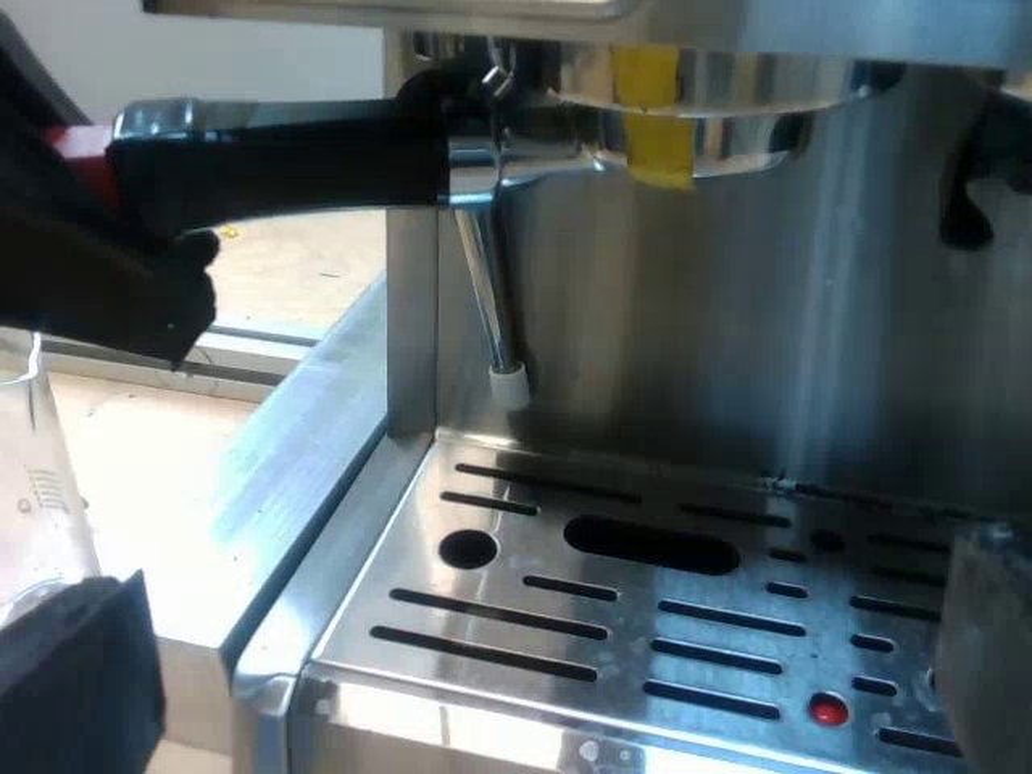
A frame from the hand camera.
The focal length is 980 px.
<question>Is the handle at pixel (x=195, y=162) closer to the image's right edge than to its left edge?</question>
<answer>no</answer>
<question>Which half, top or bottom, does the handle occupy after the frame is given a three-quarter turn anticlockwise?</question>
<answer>top</answer>
